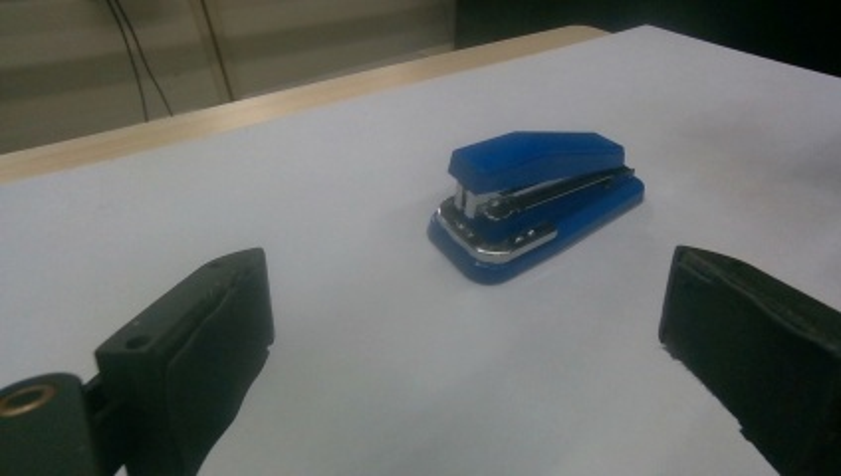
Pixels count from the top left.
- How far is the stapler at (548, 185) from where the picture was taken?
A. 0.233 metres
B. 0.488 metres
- A. 0.233 metres
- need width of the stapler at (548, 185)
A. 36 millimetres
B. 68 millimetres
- B. 68 millimetres
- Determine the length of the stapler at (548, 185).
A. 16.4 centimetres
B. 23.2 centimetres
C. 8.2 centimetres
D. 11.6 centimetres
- D. 11.6 centimetres
